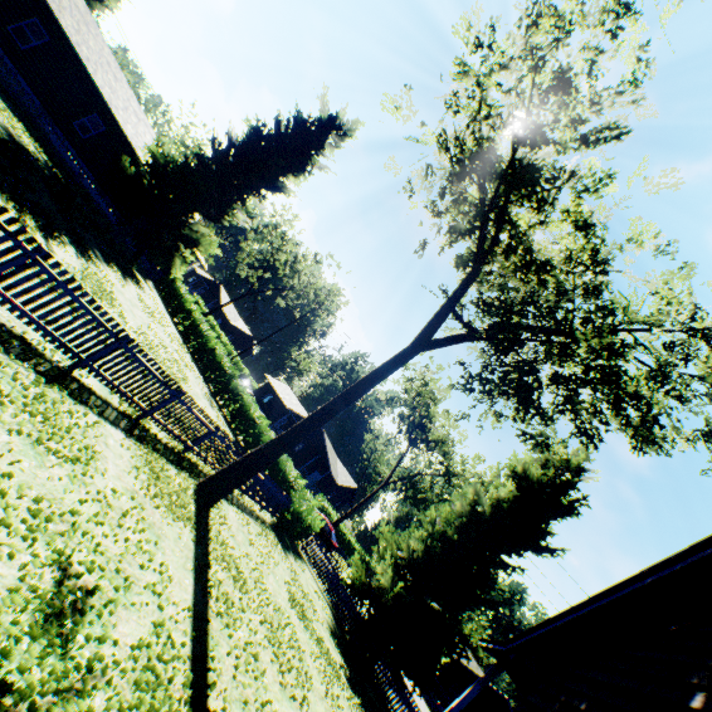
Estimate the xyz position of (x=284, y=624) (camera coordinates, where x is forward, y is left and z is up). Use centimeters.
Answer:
(1206, 212, -796)

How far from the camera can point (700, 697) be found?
3.48 m

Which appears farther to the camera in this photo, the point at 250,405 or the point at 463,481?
the point at 463,481

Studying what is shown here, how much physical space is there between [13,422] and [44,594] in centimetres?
261

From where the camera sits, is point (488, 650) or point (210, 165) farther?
point (210, 165)

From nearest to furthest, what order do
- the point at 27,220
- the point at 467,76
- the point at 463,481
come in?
1. the point at 27,220
2. the point at 467,76
3. the point at 463,481

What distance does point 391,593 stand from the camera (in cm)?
1811

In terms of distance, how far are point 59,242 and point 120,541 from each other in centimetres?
1199

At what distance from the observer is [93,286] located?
47.9ft

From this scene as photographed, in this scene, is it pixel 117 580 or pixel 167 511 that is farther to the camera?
pixel 167 511

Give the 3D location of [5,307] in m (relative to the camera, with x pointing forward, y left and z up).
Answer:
(7.50, 6.60, 0.92)

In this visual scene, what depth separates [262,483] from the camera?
17.3 metres

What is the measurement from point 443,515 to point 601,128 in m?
18.2

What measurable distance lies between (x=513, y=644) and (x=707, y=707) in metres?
5.02

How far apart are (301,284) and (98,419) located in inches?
2095

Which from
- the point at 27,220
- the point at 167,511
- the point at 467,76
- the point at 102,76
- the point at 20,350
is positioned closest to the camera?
the point at 20,350

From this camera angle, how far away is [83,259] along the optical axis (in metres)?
15.7

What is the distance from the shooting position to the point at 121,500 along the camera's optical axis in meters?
7.31

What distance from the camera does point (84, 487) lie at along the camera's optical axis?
6.45 m

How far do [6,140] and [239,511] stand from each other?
55.5 ft

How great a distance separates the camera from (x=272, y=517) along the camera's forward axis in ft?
67.4

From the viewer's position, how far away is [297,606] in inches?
582

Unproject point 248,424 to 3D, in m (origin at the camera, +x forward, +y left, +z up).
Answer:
(27.12, 7.26, -4.60)
